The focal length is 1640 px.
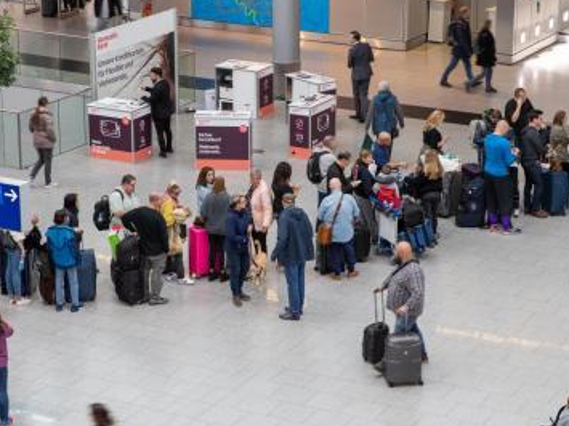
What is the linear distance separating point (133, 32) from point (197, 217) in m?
7.78

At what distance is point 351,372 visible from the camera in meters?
16.9

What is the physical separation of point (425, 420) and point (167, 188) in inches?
247

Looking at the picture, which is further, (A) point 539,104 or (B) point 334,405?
(A) point 539,104

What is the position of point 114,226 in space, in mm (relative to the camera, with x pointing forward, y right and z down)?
(19022, -1976, 158)

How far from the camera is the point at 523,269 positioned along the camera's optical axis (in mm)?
19862

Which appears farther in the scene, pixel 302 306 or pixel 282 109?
pixel 282 109

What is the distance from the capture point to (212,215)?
62.2 feet

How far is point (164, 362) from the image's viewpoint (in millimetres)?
17115

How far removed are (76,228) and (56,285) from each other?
73 cm

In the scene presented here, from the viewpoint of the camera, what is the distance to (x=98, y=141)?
80.4ft

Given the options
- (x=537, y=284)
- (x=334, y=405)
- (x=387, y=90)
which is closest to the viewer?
(x=334, y=405)

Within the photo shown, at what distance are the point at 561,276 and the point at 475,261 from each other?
3.58ft

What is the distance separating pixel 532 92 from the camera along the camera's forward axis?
1123 inches

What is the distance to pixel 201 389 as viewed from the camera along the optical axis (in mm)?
16466

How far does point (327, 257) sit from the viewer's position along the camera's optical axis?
19450mm

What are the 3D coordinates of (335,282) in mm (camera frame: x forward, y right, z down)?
(19355, 605, 823)

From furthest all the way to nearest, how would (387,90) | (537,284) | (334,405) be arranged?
1. (387,90)
2. (537,284)
3. (334,405)

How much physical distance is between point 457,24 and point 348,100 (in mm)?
2281

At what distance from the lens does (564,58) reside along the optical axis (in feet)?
102

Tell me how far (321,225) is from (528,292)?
2527mm

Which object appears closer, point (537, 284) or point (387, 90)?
point (537, 284)

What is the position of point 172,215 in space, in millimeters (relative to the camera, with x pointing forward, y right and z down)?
(19038, -1305, 28)
